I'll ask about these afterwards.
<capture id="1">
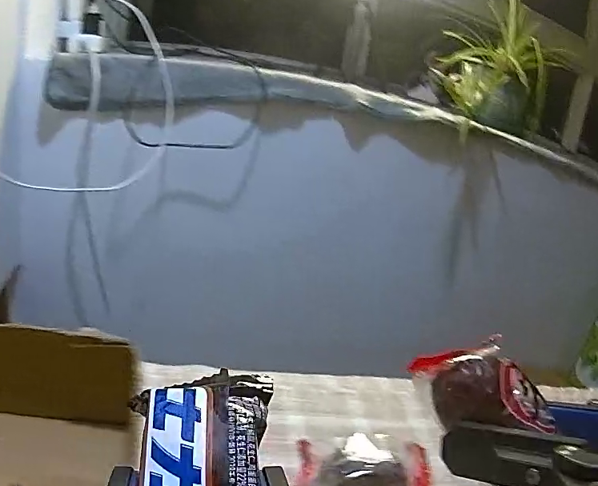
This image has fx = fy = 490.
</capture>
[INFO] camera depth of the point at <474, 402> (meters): 0.161
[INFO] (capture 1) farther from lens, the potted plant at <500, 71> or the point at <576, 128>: point at <576, 128>
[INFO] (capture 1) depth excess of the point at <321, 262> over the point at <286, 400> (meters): 0.456
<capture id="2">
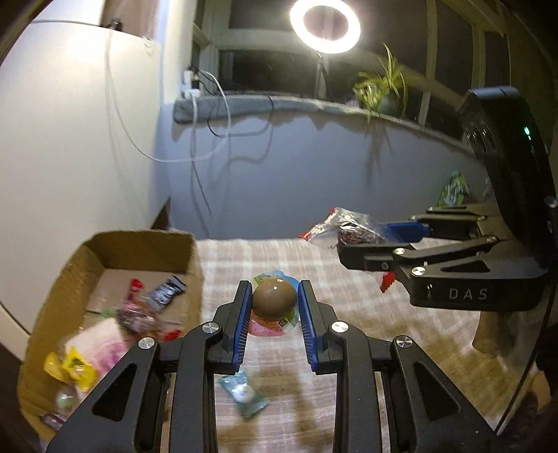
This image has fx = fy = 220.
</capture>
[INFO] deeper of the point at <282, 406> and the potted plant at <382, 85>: potted plant at <382, 85>
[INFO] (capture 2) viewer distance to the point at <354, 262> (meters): 0.146
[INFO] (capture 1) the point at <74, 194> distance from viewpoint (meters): 0.671
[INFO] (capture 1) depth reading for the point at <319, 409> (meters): 0.335
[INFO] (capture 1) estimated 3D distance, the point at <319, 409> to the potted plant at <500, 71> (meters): 0.649
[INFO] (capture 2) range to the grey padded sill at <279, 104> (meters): 0.548
